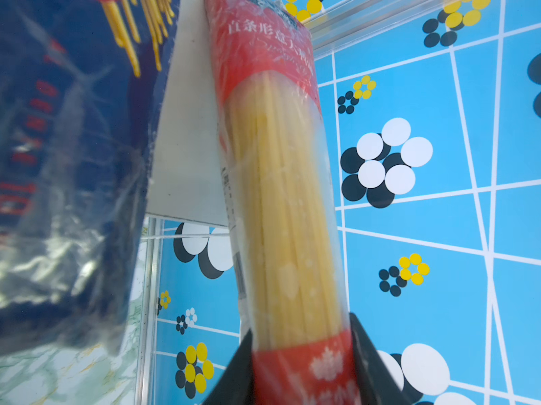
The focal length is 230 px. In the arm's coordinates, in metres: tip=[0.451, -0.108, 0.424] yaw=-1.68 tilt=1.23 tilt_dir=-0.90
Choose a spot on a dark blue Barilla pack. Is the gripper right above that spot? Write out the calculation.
Dark blue Barilla pack: at (49, 176)
Spot straight below the gripper: (233, 316)
Gap right in the image ≈ -0.073 m
Gap up in the image ≈ 0.043 m
Image right, in the arm's axes = (cos(yaw), sin(yaw)) = (cos(-1.68), sin(-1.68)) = (-0.109, -0.994)
Image up, in the arm's axes = (-sin(yaw), cos(yaw)) = (0.994, -0.109)
Move = gap right × image right + gap up × image up = -0.073 × (-0.109, -0.994) + 0.043 × (0.994, -0.109) = (0.051, 0.068) m
Target = tip + move = (0.451, -0.108) + (0.051, 0.068) = (0.502, -0.040) m
Distance to move = √(0.051² + 0.068²) = 0.085 m
Lined up (within 0.02 m)? 0.085 ≥ 0.02, so no
